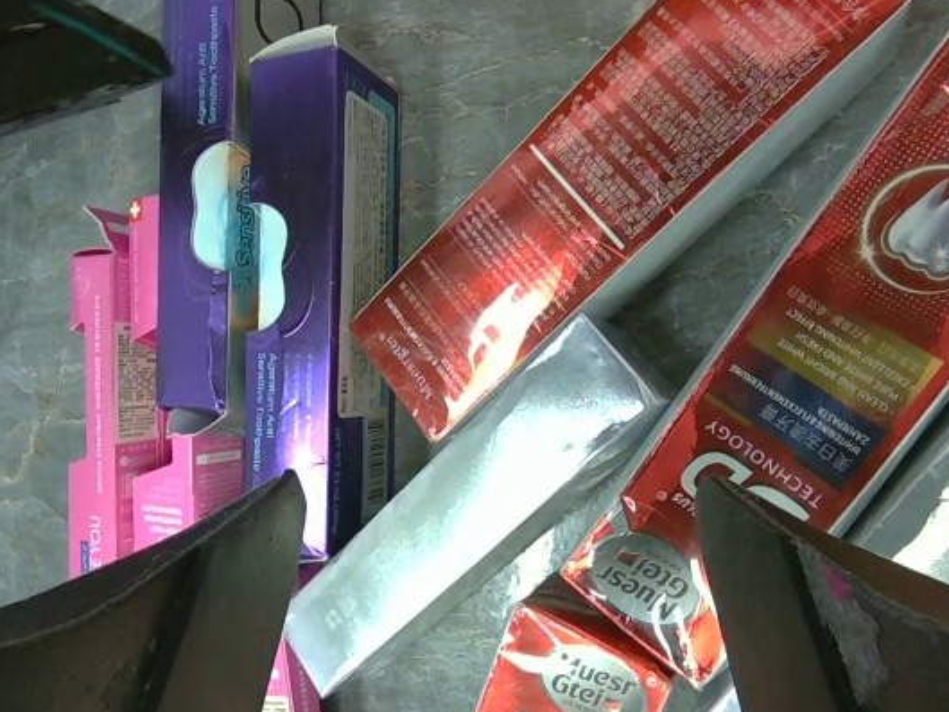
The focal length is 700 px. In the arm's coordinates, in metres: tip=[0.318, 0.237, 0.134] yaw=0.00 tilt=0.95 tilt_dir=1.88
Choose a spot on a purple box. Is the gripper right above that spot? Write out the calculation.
Purple box: at (226, 9)
Where the gripper would land: (595, 465)
Error right in the image ≈ -0.137 m
Error up in the image ≈ 0.170 m
Image right, in the arm's axes = (cos(yaw), sin(yaw)) = (cos(0.00), sin(0.00)) = (1.000, 0.000)
Image up, in the arm's axes = (-sin(yaw), cos(yaw)) = (0.000, 1.000)
Move = error right · image right + error up · image up = -0.137 · (1.000, 0.000) + 0.170 · (0.000, 1.000) = (-0.137, 0.170) m
Target = tip + move = (0.318, 0.237) + (-0.137, 0.170) = (0.181, 0.407) m
Distance to move = √((-0.137)² + 0.170²) = 0.218 m
Lined up (within 0.02 m)? 0.218 ≥ 0.02, so no
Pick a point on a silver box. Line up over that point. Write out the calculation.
Silver box: at (569, 420)
Where the gripper would land: (595, 465)
Error right in the image ≈ -0.008 m
Error up in the image ≈ 0.014 m
Image right, in the arm's axes = (cos(yaw), sin(yaw)) = (cos(0.00), sin(0.00)) = (1.000, 0.000)
Image up, in the arm's axes = (-sin(yaw), cos(yaw)) = (0.000, 1.000)
Move = error right · image right + error up · image up = -0.008 · (1.000, 0.000) + 0.014 · (0.000, 1.000) = (-0.008, 0.014) m
Target = tip + move = (0.318, 0.237) + (-0.008, 0.014) = (0.310, 0.251) m
Distance to move = √((-0.008)² + 0.014²) = 0.016 m
Already lined up (within 0.02 m)? 0.016 < 0.02, so yes
